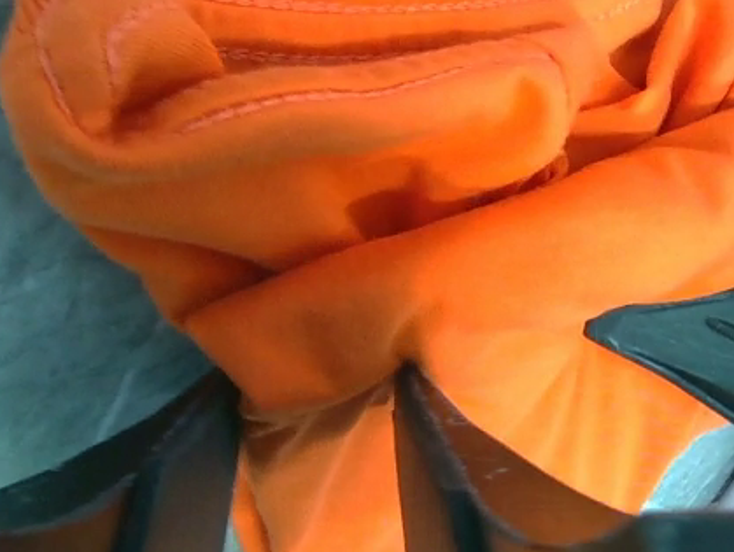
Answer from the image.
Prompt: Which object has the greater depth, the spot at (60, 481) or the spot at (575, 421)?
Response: The spot at (575, 421).

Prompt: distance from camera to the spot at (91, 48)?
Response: 8.8 cm.

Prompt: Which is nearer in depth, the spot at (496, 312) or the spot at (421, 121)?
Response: The spot at (421, 121).

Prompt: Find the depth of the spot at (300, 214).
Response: 11.9 cm.

